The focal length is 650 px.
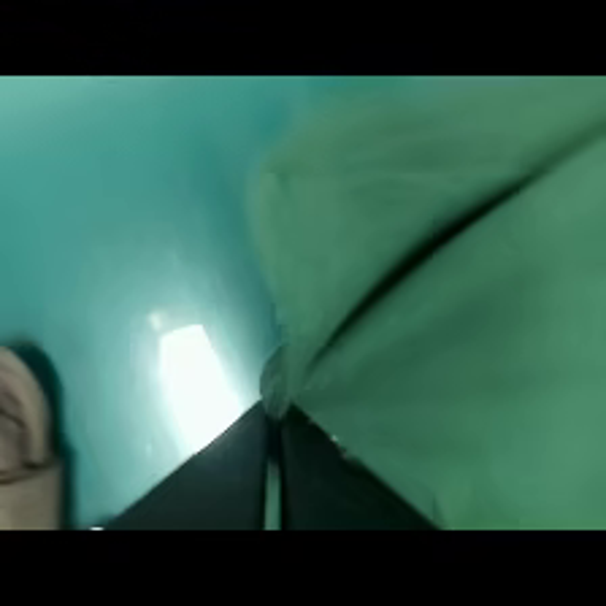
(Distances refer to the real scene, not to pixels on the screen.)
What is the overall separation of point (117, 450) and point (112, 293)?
9.9 centimetres

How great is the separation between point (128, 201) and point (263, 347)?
132mm

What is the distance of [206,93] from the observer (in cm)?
42.6

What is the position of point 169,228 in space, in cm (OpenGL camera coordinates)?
(-7.4, 5.5, -42.2)

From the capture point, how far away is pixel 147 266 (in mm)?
417

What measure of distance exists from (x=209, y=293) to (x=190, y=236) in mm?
40

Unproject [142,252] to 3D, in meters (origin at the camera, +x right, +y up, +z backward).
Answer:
(-0.091, 0.039, -0.419)

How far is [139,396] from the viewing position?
40.5cm

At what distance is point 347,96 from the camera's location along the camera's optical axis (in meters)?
0.418

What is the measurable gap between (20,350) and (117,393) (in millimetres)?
70

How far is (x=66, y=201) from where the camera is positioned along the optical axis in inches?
16.84

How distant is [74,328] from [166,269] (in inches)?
2.72

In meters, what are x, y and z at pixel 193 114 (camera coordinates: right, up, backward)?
(-0.058, 0.130, -0.425)

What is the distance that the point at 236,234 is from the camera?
0.418 meters

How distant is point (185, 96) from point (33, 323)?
17.7 centimetres

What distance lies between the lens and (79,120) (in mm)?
438

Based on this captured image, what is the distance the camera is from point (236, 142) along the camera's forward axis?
0.421 m

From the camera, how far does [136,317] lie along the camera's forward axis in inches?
16.23
